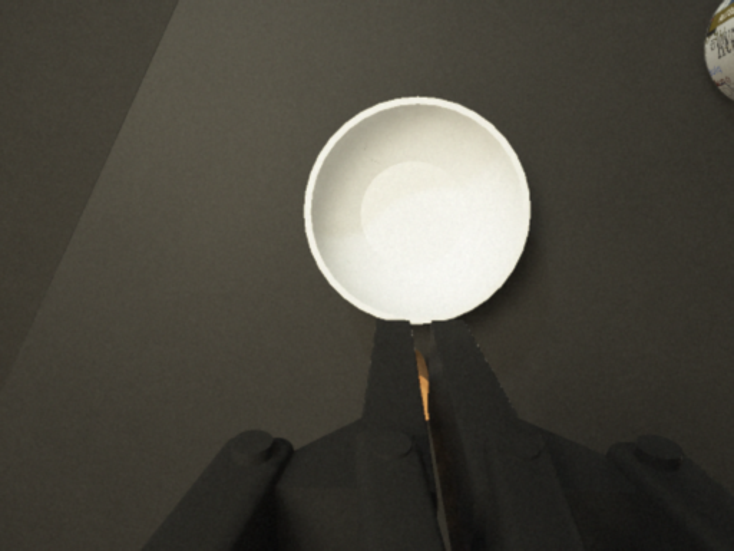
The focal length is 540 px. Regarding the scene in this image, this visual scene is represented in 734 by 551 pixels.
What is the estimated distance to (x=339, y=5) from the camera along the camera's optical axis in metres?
0.30

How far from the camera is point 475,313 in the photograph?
1.005 feet

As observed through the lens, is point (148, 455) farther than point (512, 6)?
Yes

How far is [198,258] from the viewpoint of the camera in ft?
1.02

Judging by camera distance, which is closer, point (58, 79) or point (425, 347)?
point (425, 347)

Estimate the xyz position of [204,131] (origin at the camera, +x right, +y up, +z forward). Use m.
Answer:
(-0.091, 0.081, 0.304)

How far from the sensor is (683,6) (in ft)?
0.95

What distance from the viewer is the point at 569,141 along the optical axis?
297 millimetres

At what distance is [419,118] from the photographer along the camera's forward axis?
274 mm

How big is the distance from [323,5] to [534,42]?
0.12 m

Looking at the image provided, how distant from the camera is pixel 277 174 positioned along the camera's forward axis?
0.30m

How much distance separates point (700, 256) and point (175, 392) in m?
0.31

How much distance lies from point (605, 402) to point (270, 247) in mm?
210

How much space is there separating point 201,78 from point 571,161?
210 millimetres

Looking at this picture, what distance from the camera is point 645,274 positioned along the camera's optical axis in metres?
0.30

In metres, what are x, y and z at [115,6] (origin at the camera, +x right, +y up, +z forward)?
(-0.485, 0.518, 1.043)

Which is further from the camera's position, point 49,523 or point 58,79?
point 58,79
